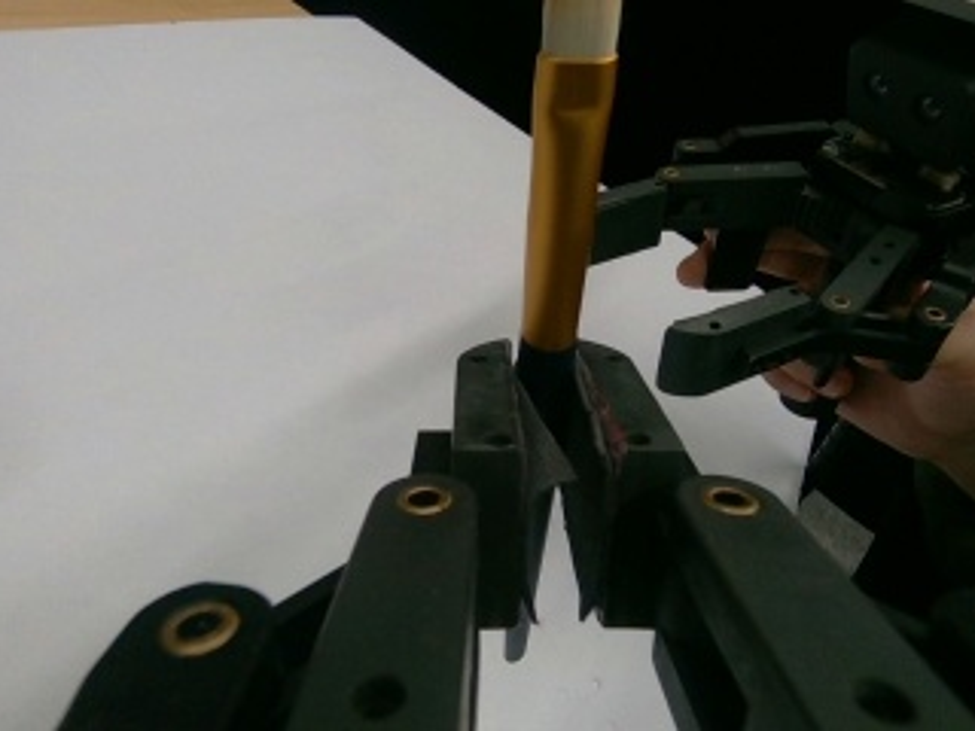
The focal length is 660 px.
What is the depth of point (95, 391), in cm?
23.5
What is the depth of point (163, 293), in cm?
27.9
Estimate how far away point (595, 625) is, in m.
0.247
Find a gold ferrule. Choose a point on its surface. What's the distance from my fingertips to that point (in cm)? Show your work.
Where the fingertips would meet: pixel (529, 409), depth ≈ 11.4 cm
Gold ferrule: pixel (574, 83), depth ≈ 7.5 cm
Ahead = object depth − fingertip depth = 7.5 − 11.4 = -3.9 cm
Right of the fingertips ≈ 0.2 cm
Down from the fingertips ≈ -4.0 cm
Distance = √(ahead² + right² + down²) = √((-3.9)² + 0.2² + (-4.0)²) = 5.6 cm
